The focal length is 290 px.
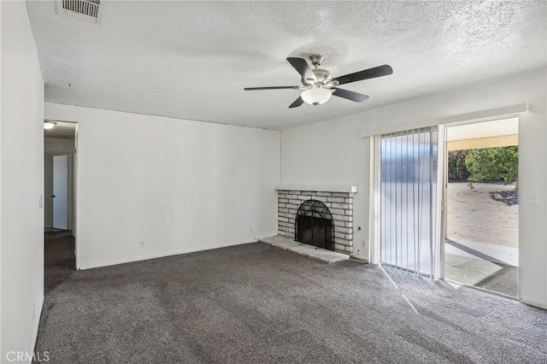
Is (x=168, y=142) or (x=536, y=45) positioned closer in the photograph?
(x=536, y=45)

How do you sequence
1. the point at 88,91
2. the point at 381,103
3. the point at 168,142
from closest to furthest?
the point at 88,91 < the point at 381,103 < the point at 168,142

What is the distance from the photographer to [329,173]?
5.28 m

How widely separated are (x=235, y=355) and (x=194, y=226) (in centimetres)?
337

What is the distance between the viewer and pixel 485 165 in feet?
19.3

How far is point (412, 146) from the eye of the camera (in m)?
3.99

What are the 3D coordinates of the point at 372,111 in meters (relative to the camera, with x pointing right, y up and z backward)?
(1.55, 1.11, -4.52)

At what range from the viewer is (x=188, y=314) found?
279cm

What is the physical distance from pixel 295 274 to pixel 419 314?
1.62 meters

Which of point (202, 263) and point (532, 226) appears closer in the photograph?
point (532, 226)

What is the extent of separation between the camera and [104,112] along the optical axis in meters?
4.39

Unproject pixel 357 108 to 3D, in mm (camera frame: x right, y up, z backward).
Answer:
(1303, 1131, -4461)

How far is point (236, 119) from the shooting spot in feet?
17.0

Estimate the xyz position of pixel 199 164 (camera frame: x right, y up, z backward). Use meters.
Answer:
(-1.37, 0.32, -5.32)

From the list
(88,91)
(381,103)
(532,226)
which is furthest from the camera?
(381,103)

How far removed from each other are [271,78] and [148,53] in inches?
47.8

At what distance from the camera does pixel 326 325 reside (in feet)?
8.45

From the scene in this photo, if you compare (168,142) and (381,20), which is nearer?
(381,20)

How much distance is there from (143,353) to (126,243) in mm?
2791

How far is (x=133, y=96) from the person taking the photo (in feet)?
12.4

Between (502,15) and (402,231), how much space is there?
2.85m

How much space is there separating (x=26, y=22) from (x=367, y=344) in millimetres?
3312

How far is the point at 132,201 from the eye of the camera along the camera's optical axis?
15.2ft
